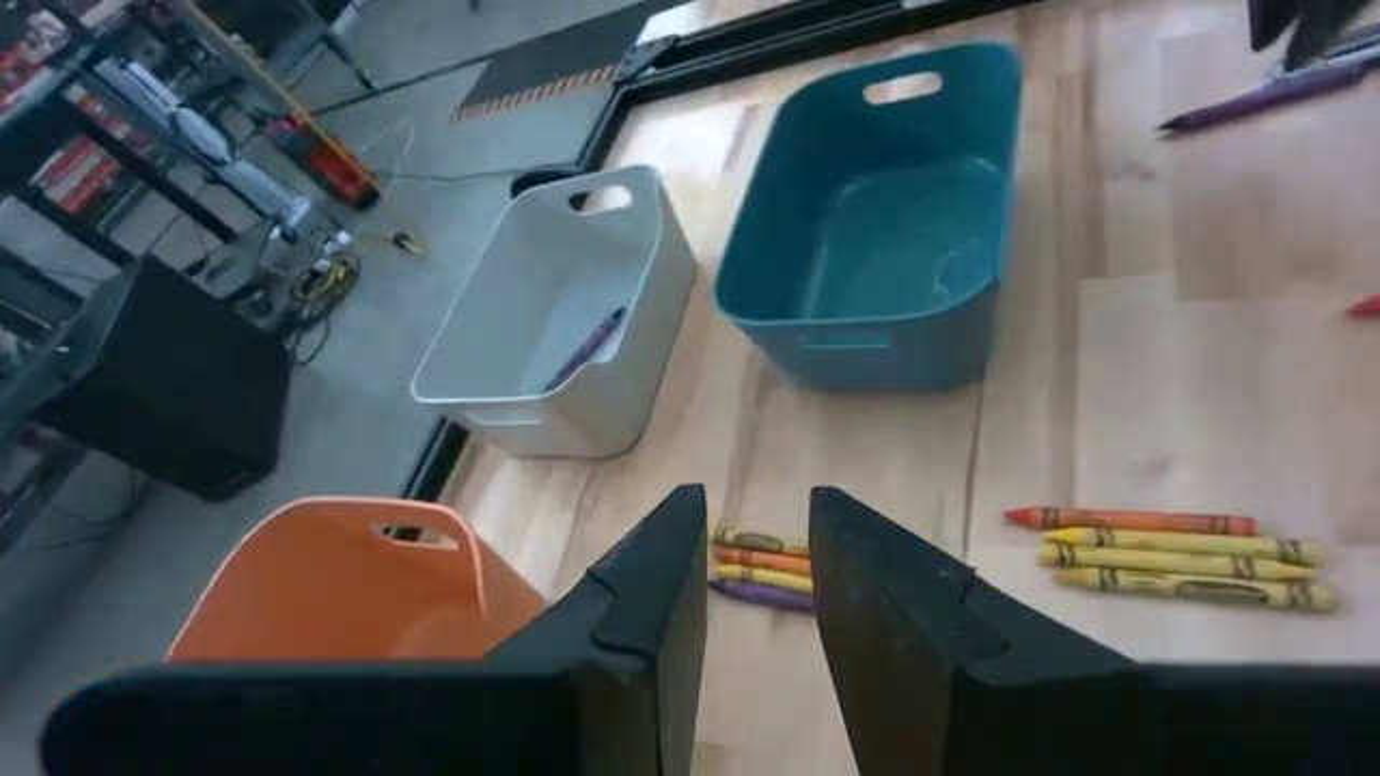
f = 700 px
the teal bin near [865, 257] physical width: 15.8 centimetres
depth at the yellow crayon near [1290, 550]: 26.1 centimetres
more distant: the pale grey bin near [572, 266] or the teal bin near [865, 257]: the pale grey bin
the teal bin near [865, 257] to the yellow crayon near [1290, 550] dist: 26.3 centimetres
